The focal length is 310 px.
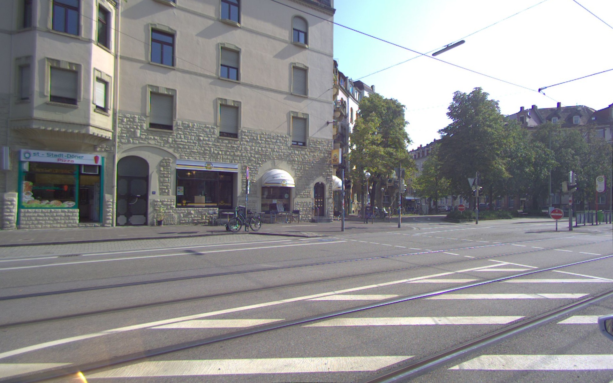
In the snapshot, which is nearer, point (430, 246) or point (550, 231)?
point (430, 246)

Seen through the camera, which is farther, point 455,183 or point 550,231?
point 455,183

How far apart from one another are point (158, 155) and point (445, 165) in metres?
27.3

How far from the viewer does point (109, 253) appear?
31.2 feet

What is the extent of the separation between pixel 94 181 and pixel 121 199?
2.02 metres

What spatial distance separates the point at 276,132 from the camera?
21056mm

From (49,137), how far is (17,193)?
2749 mm

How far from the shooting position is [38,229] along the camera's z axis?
13.5 m

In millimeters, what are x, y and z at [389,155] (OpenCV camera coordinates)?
(8996, -4079, 34947)

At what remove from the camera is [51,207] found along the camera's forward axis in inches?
577

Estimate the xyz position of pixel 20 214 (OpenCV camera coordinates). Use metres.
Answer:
(-12.92, 0.87, 14.10)

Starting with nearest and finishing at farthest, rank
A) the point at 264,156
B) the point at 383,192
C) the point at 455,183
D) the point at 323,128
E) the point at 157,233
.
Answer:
the point at 157,233
the point at 264,156
the point at 323,128
the point at 455,183
the point at 383,192

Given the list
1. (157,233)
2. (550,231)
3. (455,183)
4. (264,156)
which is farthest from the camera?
(455,183)

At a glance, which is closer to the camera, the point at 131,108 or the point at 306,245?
the point at 306,245

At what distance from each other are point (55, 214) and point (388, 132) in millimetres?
32970

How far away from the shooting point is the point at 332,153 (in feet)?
75.2

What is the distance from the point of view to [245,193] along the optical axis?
65.0 ft

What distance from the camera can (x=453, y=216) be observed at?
2978cm

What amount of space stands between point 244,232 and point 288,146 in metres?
8.11

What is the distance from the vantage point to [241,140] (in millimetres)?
19734

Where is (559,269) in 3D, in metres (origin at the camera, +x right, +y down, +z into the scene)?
(5.48, 1.59, 6.89)

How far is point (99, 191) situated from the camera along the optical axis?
15.8 metres

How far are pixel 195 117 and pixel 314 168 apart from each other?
28.2ft
